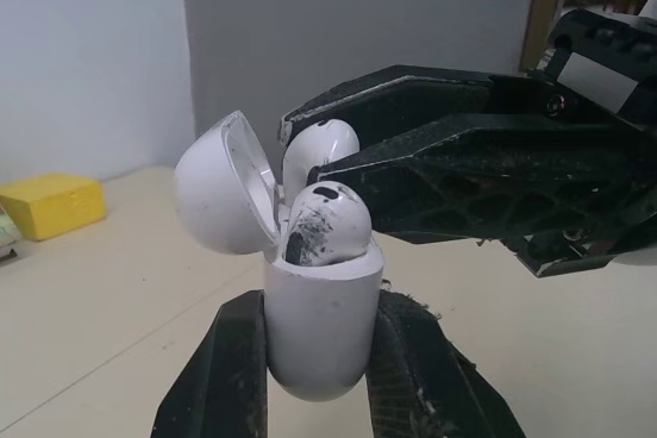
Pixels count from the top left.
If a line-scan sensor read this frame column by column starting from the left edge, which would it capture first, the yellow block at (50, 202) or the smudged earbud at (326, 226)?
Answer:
the yellow block
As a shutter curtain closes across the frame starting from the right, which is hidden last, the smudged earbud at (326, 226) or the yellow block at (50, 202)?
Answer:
the yellow block
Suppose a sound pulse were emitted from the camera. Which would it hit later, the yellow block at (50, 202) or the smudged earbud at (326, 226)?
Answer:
the yellow block
